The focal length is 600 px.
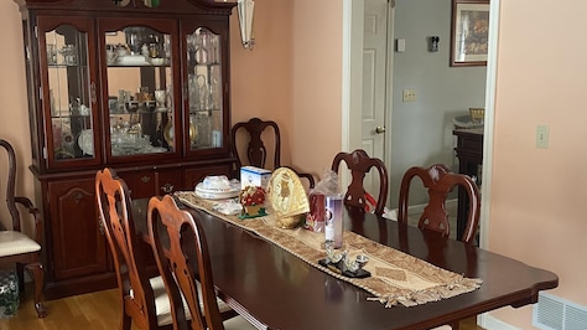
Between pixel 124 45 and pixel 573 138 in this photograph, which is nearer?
pixel 573 138

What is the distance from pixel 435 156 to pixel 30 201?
3.54 metres

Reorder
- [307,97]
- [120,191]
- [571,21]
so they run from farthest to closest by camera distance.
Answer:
[307,97]
[571,21]
[120,191]

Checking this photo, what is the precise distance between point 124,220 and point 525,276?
1.46 m

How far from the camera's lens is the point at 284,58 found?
15.9 feet

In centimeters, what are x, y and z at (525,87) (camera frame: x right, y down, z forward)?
(115, -38, 305)

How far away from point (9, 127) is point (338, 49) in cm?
229

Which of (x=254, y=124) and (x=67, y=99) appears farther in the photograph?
(x=254, y=124)

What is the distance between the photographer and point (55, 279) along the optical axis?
3742 millimetres

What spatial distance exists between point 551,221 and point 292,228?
1.34m

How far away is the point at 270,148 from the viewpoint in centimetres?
494

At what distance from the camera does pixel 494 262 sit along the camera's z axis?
2175 mm

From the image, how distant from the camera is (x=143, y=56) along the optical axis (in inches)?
155

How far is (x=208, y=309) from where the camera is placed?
1866 millimetres

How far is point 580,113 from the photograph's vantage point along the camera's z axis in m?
2.83

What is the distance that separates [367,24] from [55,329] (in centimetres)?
318

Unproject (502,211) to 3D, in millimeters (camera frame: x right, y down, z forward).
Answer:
(1099, 245, 3243)

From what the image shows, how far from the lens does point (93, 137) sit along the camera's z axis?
378 centimetres

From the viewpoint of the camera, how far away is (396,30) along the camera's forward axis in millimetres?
5182

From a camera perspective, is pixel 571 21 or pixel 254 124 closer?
pixel 571 21

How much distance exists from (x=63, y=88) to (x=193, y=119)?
91cm

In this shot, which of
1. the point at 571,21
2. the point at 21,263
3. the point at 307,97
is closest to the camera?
the point at 571,21

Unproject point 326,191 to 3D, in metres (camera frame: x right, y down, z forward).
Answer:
(0.13, 0.10, 2.37)
